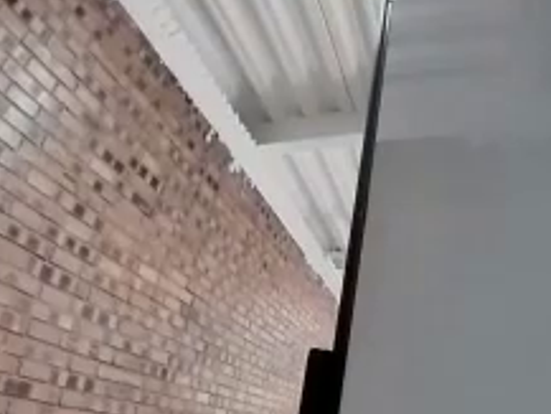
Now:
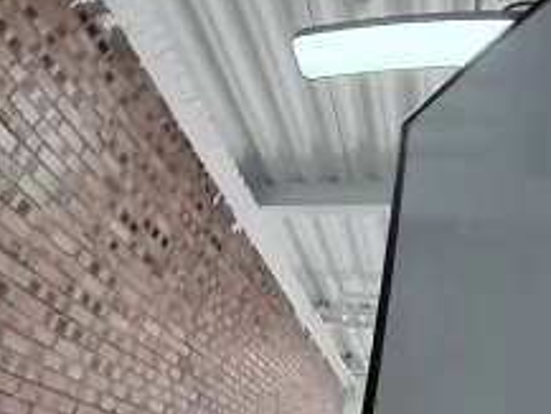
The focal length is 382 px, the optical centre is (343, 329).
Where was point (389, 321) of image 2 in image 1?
[375, 164]
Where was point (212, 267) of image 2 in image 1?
[209, 209]
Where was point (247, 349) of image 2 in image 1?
[256, 295]
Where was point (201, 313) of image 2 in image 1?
[202, 257]
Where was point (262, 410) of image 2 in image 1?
[276, 359]
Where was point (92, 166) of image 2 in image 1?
[67, 104]
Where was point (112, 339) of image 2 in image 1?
[105, 285]
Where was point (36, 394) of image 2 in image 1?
[25, 347]
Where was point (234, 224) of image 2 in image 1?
[232, 164]
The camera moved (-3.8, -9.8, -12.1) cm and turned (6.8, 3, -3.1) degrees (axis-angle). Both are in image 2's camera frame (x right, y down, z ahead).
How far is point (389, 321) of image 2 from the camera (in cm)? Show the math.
Match in image 1: (375, 164)
Lens distortion: too large to triangulate
Depth by eye ~ 46.6 cm
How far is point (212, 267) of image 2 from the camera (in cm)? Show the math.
Match in image 1: (209, 209)
Lens distortion: too large to triangulate
Depth by eye ~ 196.9 cm
